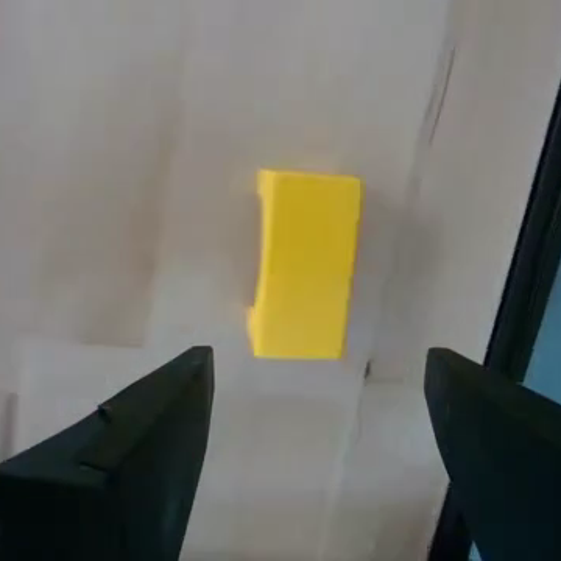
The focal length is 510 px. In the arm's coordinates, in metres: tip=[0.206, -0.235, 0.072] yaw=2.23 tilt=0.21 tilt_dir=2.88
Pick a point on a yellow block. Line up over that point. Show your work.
Yellow block: pixel (306, 265)
Spot straight below the gripper: (281, 302)
Gap right in the picture: about 0.008 m
Gap up in the picture: about 0.012 m
Picture right, in the arm's axes = (cos(yaw), sin(yaw)) = (cos(2.23), sin(2.23)) = (-0.612, 0.790)
Picture up, in the arm's axes = (-sin(yaw), cos(yaw)) = (-0.790, -0.612)
Move = gap right * picture right + gap up * picture up = 0.008 * (-0.612, 0.790) + 0.012 * (-0.790, -0.612) = (-0.014, -0.001) m
Target = tip + move = (0.206, -0.235) + (-0.014, -0.001) = (0.192, -0.236) m
Distance to move = sqrt((-0.014)^2 + (-0.001)^2) = 0.014 m
Lined up before moving (within 0.02 m)? 0.014 < 0.02, so yes
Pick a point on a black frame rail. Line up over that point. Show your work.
Black frame rail: pixel (560, 234)
Spot straight below the gripper: (281, 302)
Gap right in the picture: about 0.125 m
Gap up in the picture: about 0.017 m
Picture right, in the arm's axes = (cos(yaw), sin(yaw)) = (cos(2.23), sin(2.23)) = (-0.612, 0.790)
Picture up, in the arm's axes = (-sin(yaw), cos(yaw)) = (-0.790, -0.612)
Move = gap right * picture right + gap up * picture up = 0.125 * (-0.612, 0.790) + 0.017 * (-0.790, -0.612) = (-0.090, 0.088) m
Target = tip + move = (0.206, -0.235) + (-0.090, 0.088) = (0.116, -0.147) m
Distance to move = sqrt((-0.090)^2 + 0.088^2) = 0.126 m
Lined up before moving (within 0.02 m)? 0.126 >= 0.02, so no
